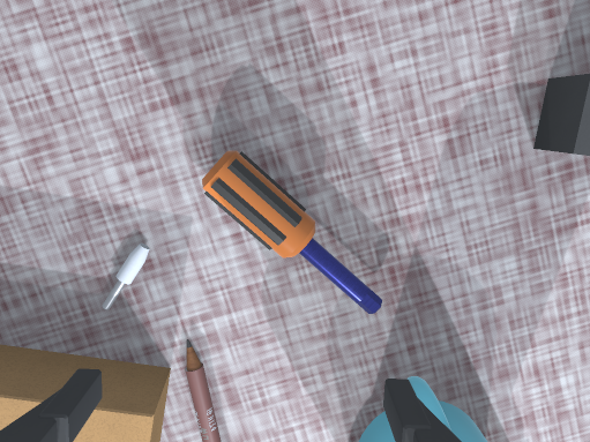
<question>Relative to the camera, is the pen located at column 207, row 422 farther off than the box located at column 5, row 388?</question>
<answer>Yes</answer>
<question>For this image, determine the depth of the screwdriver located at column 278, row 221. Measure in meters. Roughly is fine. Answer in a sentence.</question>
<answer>Relative to the camera, the screwdriver located at column 278, row 221 sits at a depth of 0.24 m.</answer>
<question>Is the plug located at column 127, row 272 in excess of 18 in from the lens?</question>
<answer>No</answer>
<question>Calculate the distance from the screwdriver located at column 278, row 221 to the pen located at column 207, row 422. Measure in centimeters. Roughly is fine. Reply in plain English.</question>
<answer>Straight-line distance, the screwdriver located at column 278, row 221 to the pen located at column 207, row 422: 12 cm.</answer>
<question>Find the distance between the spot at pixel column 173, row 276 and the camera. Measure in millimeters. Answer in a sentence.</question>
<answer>The estimated depth of the spot at pixel column 173, row 276 from the camera is 262 mm.</answer>
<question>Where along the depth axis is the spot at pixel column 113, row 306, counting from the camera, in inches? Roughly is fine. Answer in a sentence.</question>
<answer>The spot at pixel column 113, row 306 has a depth from the camera of 10 in.</answer>
